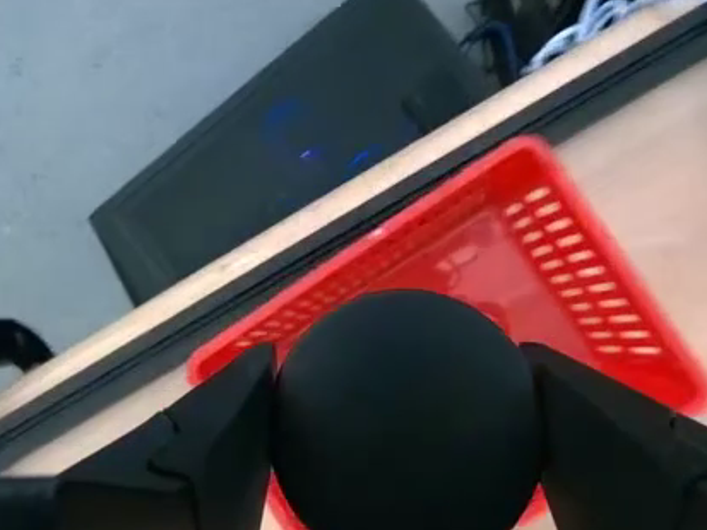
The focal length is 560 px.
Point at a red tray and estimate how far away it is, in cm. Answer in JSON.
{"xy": [502, 243], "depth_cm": 24.4}
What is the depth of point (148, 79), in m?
1.114
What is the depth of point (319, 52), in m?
0.612
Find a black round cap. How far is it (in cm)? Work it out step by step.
Pixel: (406, 459)
Edge pixels: (274, 428), (538, 428)
Span in pixels = 538 - 274 = 264 px
True span ≈ 4.3 cm
Depth = focal length * true span / span in pixels = 560 * 4.3 / 264 = 9.1 cm
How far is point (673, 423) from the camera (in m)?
0.072
